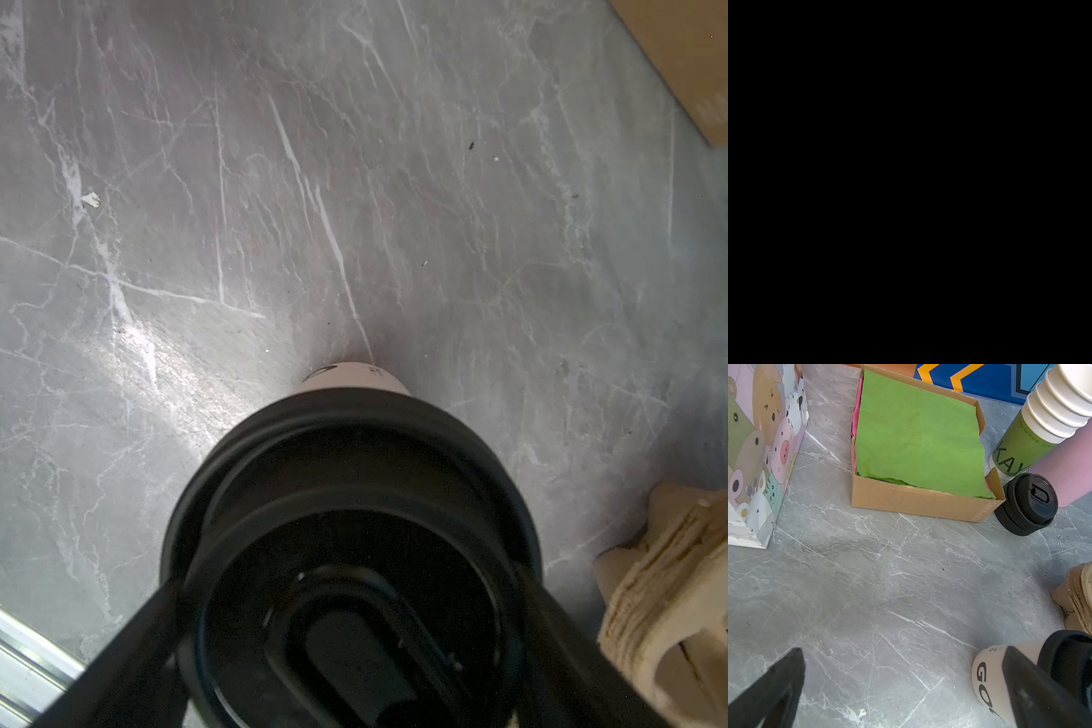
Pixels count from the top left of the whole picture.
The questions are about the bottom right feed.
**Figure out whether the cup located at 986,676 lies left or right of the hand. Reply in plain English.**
To center on the cup located at 986,676, the arm must translate right.

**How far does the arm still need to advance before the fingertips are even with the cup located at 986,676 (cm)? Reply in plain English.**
Ignoring sideways offset, the cup located at 986,676 is ahead of the fingertips along the tool axis by 6.6 cm.

